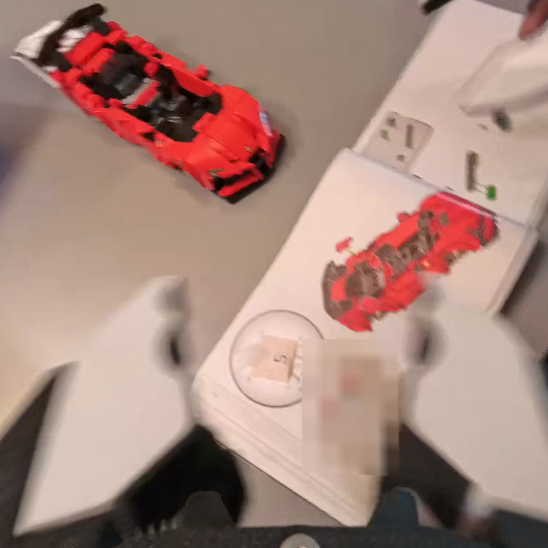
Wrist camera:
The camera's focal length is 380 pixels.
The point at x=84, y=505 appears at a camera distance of 60 mm.
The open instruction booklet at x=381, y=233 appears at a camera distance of 221 mm.
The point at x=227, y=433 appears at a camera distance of 204 mm.
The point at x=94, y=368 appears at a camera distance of 89 mm.
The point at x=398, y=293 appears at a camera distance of 211 mm.
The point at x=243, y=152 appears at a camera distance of 253 mm.
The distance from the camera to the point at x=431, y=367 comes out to 83 mm.
